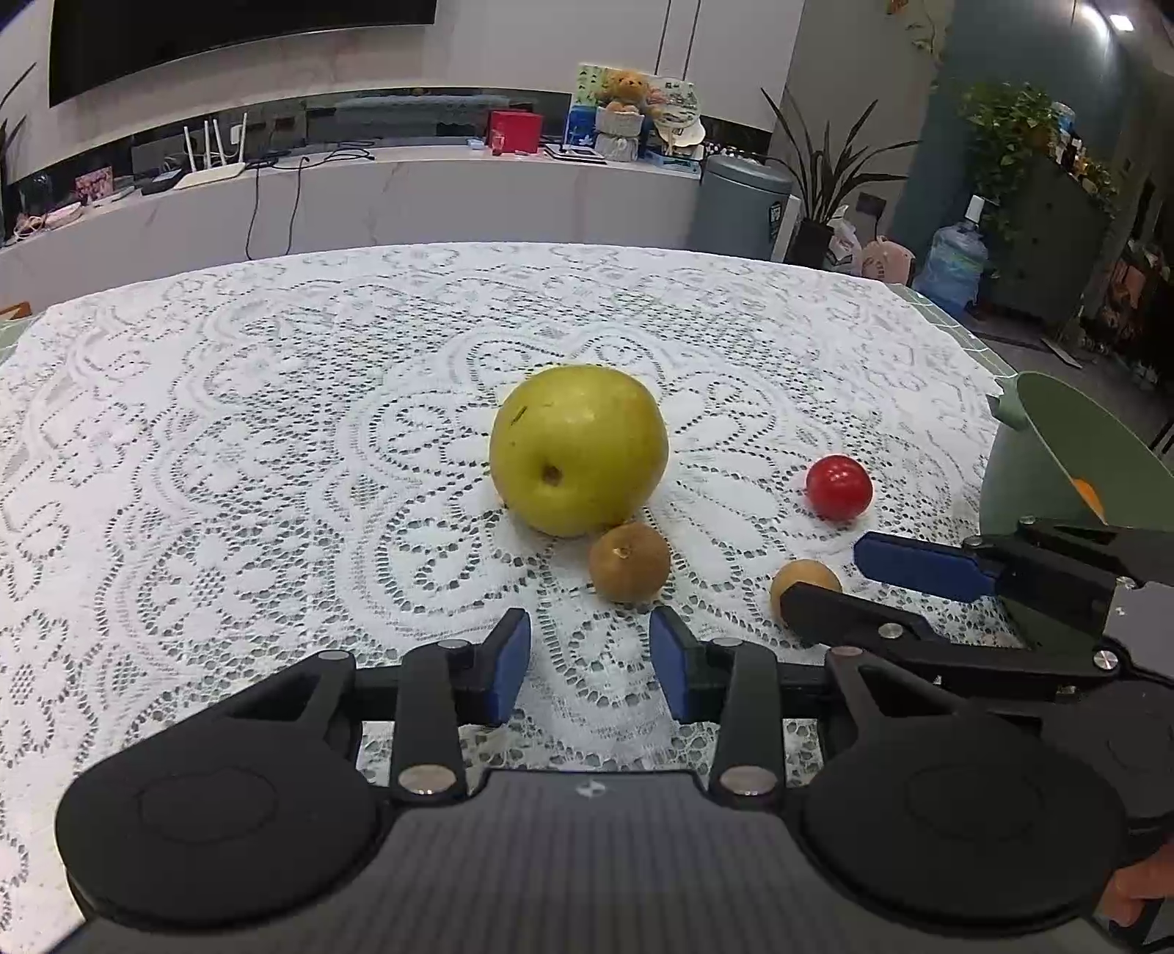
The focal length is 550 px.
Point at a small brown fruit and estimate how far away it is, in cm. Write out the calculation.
Pixel: (629, 562)
Edges: (588, 563), (671, 563)
Size in the image = 671 − 588 = 83 px
Real size ≈ 2.7 cm
Depth = focal length × real size ÷ size in the image = 550 × 2.7 ÷ 83 = 17.9 cm
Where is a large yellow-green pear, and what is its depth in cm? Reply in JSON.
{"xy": [580, 450], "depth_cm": 16.8}
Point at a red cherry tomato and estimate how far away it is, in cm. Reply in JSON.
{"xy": [839, 486], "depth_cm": 22.1}
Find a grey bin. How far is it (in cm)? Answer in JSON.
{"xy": [742, 206], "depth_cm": 127.0}
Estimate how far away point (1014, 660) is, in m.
0.10
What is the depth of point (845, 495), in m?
0.22
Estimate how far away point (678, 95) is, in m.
1.37
